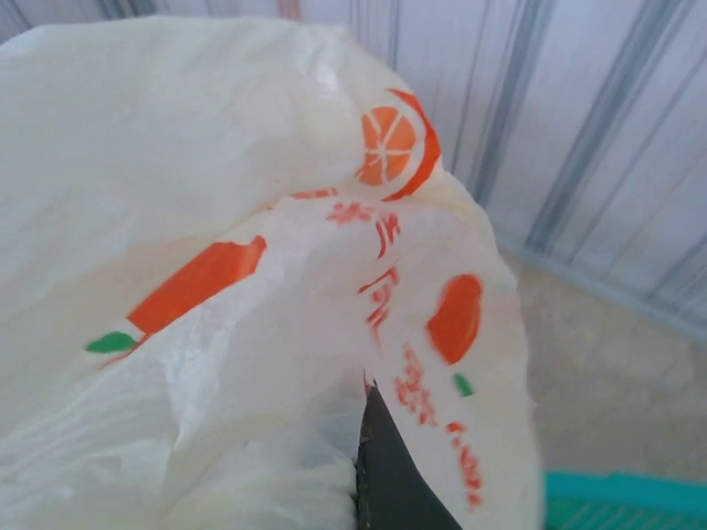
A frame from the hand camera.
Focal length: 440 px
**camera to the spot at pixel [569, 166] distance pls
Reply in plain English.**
Approximately 42.2 cm.

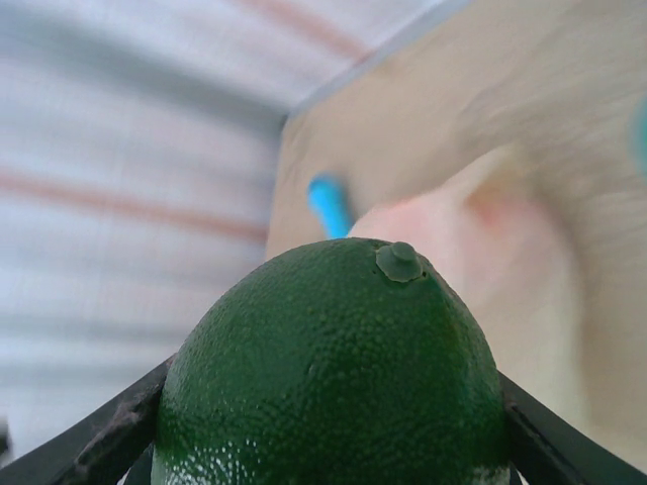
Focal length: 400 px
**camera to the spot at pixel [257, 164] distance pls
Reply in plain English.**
Approximately 87.1 cm.

